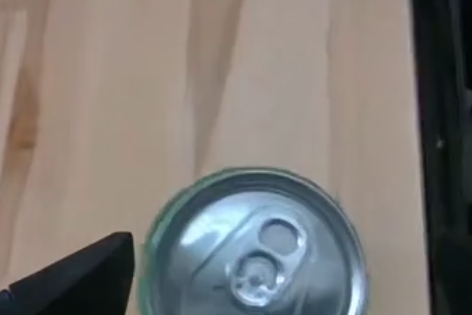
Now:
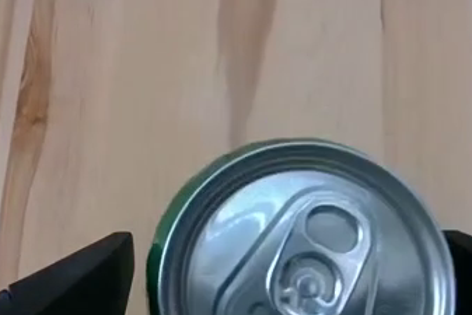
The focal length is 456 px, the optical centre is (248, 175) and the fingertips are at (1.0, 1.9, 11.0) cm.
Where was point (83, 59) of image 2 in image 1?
[67, 91]
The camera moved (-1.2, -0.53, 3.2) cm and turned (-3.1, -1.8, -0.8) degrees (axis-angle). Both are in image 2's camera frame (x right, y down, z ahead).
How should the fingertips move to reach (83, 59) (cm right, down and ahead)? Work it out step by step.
Same point in image 1: (67, 91)
Lens distortion: small
With the camera's turn undone = (67, 91) rotated by (3.1, 1.8, 0.8) degrees = (83, 64)
Shift in y = 64 - 59 = 5 px, too small to triangulate
Depth by eye ≈ 22.4 cm
Right of the camera = (x - centre x) · depth / focal length = (83 - 248) · 22.4 / 456 = -8.1 cm
Down from the camera = (y - centre y) · depth / focal length = (59 - 175) · 22.4 / 456 = -5.7 cm
From the fingertips = (right, down, depth) - fingertips = (-8.1, -5.7, 22.4) - (1.0, 1.9, 11.0) = (-9.1, -7.6, 11.4) cm
Between the fingers? no
